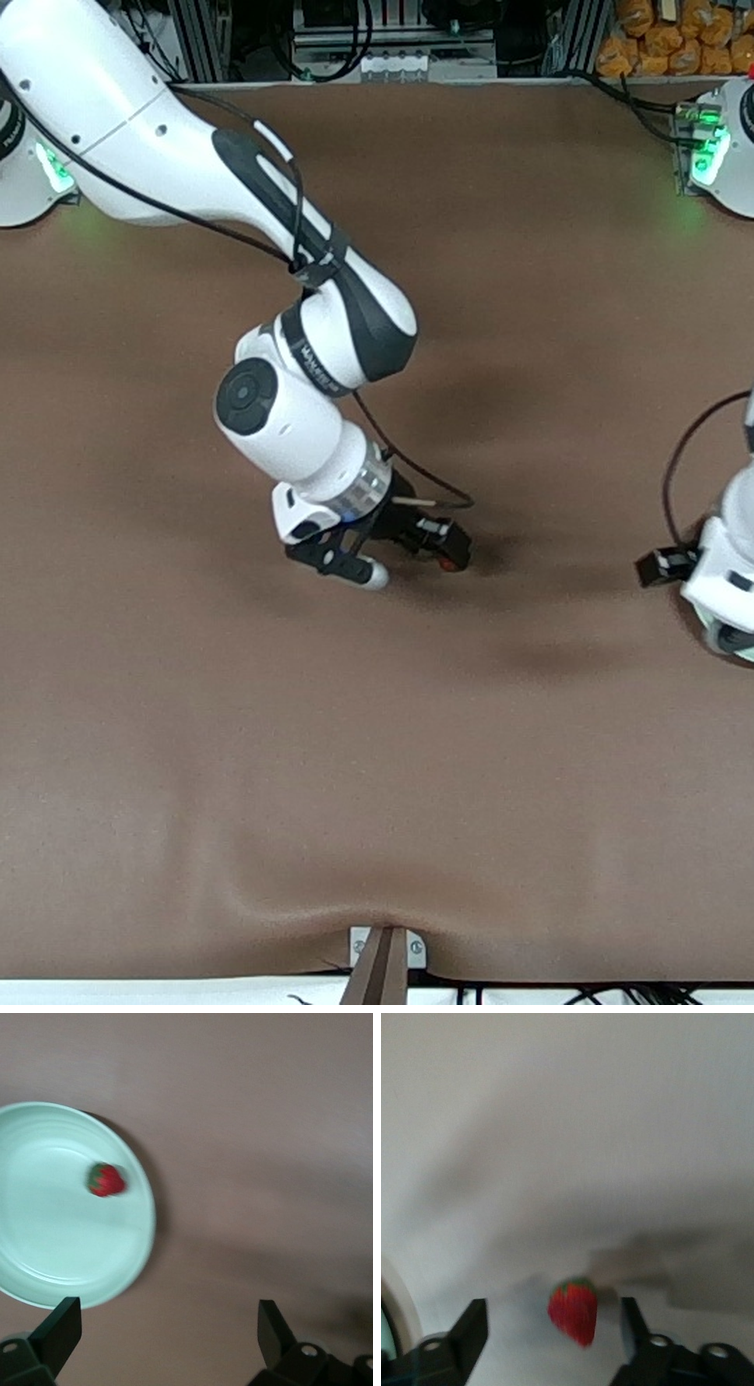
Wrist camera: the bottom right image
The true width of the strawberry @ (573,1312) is 3.2 centimeters.
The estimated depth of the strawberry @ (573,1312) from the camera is 18.1 centimeters.
